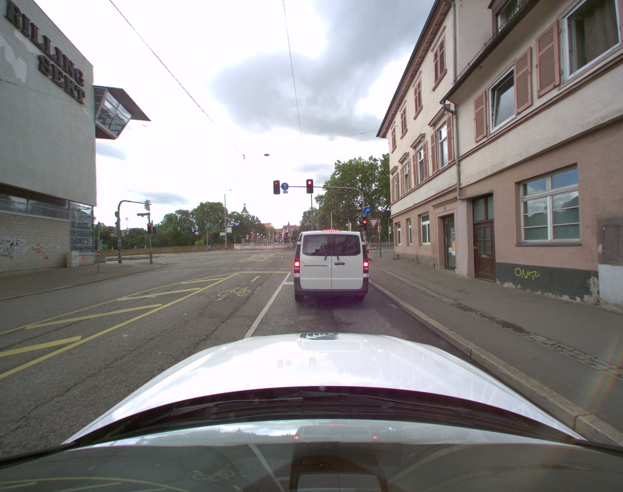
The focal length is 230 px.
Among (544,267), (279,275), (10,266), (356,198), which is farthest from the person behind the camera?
(356,198)

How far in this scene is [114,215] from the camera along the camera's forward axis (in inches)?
820

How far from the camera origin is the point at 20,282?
10.7m

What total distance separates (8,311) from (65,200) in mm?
13870

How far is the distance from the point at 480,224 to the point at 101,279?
56.9 feet

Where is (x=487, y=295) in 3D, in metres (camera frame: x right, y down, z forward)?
(4.65, 1.35, 6.31)

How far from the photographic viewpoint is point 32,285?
10.2 m

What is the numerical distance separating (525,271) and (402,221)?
10570mm

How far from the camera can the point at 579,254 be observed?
17.1ft

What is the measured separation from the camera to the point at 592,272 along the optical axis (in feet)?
16.3

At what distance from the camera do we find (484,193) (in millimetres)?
7892

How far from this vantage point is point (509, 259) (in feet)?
23.3

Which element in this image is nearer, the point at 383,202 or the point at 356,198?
the point at 356,198

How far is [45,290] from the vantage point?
9174 millimetres

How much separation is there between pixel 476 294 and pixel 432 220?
633 cm

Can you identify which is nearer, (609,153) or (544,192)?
(609,153)

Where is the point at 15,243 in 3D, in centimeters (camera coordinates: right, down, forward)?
(-1692, -8, 1315)

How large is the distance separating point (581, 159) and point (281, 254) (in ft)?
80.9

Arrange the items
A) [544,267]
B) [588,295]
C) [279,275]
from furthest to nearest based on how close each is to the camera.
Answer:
1. [279,275]
2. [544,267]
3. [588,295]

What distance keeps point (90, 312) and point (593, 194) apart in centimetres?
1136

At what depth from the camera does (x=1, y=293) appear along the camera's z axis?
340 inches

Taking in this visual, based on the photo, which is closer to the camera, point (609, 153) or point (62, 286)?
point (609, 153)

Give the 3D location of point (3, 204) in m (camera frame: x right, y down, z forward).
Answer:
(-16.79, -2.15, 12.53)
